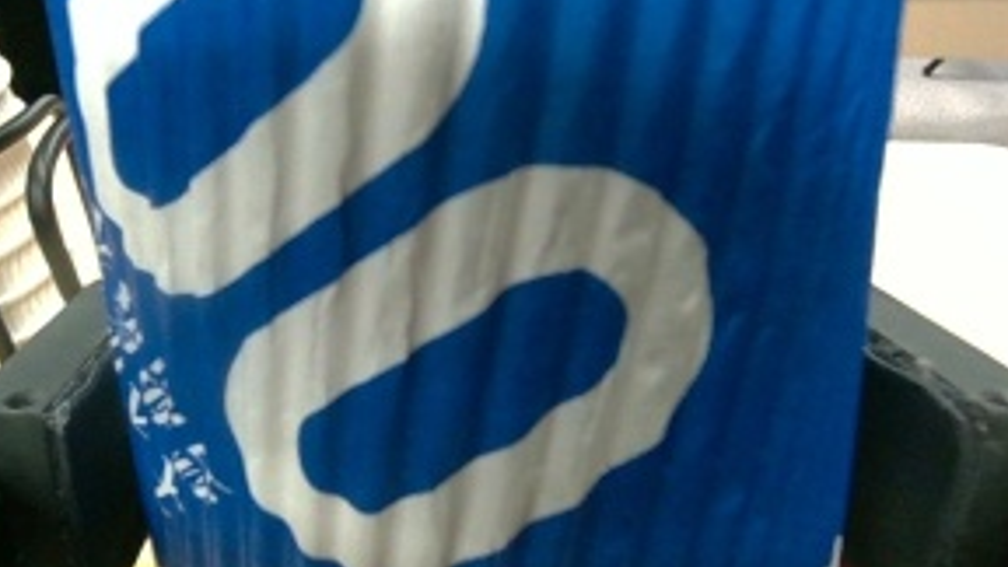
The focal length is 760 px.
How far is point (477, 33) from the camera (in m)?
0.042
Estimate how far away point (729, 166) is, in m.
0.046
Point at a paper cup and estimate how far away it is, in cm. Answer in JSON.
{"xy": [477, 78], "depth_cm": 4.3}
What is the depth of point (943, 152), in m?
0.428
